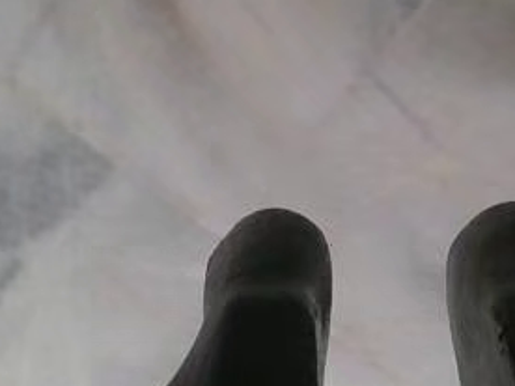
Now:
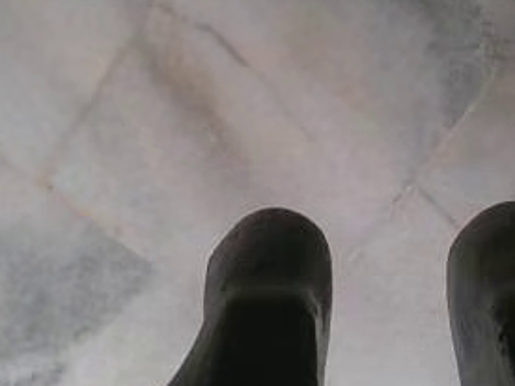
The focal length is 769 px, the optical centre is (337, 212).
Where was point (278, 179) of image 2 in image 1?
[237, 73]
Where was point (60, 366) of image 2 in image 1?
[17, 262]
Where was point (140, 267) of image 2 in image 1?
[99, 162]
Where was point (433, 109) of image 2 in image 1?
[390, 1]
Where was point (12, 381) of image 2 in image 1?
out of view
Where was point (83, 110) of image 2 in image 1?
[47, 5]
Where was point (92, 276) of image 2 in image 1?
[50, 171]
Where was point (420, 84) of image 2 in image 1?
out of view
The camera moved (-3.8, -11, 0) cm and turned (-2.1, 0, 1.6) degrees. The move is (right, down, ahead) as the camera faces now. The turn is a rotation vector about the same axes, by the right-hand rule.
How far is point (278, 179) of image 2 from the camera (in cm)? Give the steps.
Match in image 1: (237, 73)
Lens distortion: small
With the camera's turn undone = (237, 73) rotated by (2.1, 0, -1.6) degrees = (232, 47)
Parallax in y = 47 - 179 = -132 px
Pixels from centre = 47 - 212 = -165 px
Depth = (focal length * move down - pixels from centre * move ahead) / parallax = (769 * (-11) - (-165) * 0) / (-132) = (-8459 - 0) / (-132) = -8459 / (-132) = 64.1 cm
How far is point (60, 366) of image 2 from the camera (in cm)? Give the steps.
Match in image 1: (17, 262)
Lens distortion: small
With the camera's turn undone = (17, 262) rotated by (2.1, 0, -1.6) degrees = (19, 243)
Parallax in y = 243 - 366 = -123 px
Pixels from centre = 243 - 212 = 31 px
Depth = (focal length * move down - pixels from centre * move ahead) / parallax = (769 * (-11) - 31 * 0) / (-123) = (-8459 - 0) / (-123) = -8459 / (-123) = 68.8 cm
